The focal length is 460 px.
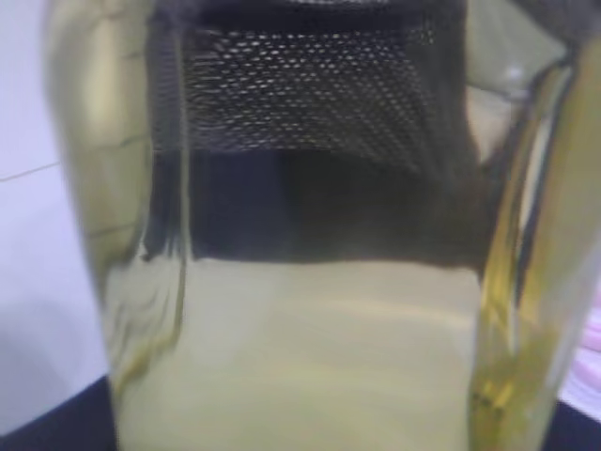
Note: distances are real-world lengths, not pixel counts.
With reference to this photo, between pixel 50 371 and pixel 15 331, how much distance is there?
0.029 metres

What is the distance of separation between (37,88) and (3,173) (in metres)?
0.155

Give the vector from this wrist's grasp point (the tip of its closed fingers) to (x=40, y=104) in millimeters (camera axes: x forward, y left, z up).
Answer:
(259, 214, 118)

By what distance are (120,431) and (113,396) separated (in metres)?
0.012

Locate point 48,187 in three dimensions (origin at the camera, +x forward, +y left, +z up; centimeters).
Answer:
(27.6, 15.0, 1.3)

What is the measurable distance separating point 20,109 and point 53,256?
0.674 feet

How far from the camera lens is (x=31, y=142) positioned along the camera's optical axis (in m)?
0.325

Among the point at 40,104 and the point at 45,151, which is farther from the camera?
the point at 40,104

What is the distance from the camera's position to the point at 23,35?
54.3 centimetres

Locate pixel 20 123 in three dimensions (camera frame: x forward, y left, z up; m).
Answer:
(0.349, 0.210, 0.065)

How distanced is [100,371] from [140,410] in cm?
11.4

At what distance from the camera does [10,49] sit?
49.8 cm

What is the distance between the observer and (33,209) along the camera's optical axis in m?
0.258

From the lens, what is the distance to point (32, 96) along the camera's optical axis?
1.295 ft

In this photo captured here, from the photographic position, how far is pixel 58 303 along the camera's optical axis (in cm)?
19.9

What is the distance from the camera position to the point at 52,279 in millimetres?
211

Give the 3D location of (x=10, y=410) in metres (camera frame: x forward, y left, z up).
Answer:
(0.158, 0.099, -0.068)

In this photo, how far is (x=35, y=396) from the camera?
0.162 meters

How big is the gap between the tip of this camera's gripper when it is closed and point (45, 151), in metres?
0.269

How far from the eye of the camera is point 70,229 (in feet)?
0.795
